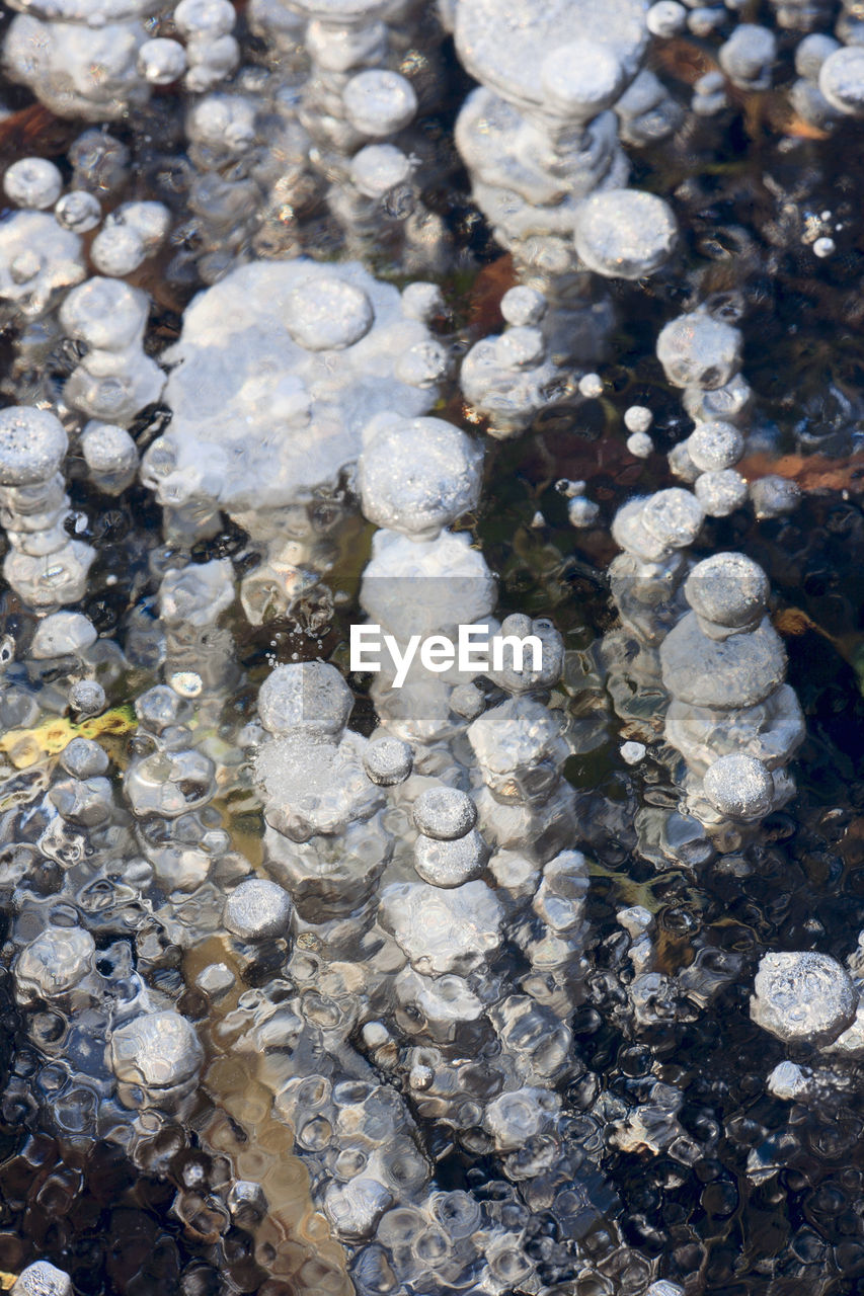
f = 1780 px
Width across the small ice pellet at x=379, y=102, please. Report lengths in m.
It's about 0.023 m across.
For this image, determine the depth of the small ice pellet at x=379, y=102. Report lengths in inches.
The small ice pellet at x=379, y=102 sits about 21.7 in away.
